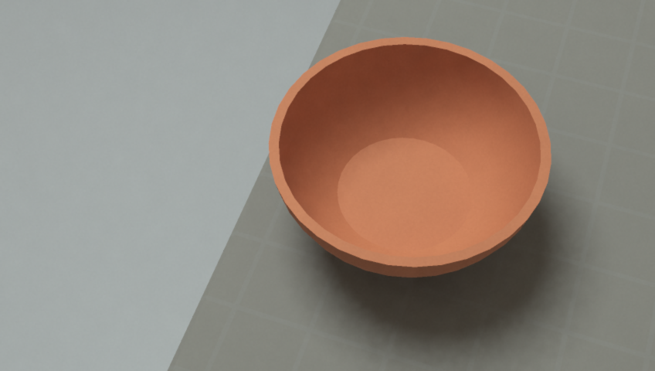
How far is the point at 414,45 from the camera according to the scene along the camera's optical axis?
30.4 cm

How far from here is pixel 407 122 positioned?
1.039ft

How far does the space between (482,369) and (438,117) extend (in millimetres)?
85

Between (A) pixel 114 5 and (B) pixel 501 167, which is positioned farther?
(A) pixel 114 5

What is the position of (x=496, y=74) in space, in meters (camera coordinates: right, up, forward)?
(0.052, 0.034, 0.297)

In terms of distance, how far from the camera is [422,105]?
31.5cm

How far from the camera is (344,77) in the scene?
0.31 meters

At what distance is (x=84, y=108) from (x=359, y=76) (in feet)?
4.05

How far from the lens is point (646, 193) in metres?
0.31

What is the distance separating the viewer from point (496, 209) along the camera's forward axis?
0.29 meters

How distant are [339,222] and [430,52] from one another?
0.203 feet

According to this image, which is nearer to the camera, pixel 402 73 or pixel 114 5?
pixel 402 73

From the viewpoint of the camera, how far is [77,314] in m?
1.29

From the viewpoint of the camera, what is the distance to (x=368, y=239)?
296 mm

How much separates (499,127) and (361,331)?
0.08 meters

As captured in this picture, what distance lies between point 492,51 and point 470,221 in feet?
0.25

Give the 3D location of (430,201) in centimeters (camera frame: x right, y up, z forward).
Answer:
(3.3, -0.5, 30.3)

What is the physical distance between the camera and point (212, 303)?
28.9cm

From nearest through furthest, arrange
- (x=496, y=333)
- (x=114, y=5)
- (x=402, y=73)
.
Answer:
(x=496, y=333) → (x=402, y=73) → (x=114, y=5)

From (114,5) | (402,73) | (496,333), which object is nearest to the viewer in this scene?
(496,333)

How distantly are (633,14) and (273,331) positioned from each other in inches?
7.05

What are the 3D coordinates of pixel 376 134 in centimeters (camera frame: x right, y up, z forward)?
(1.6, 1.7, 31.6)
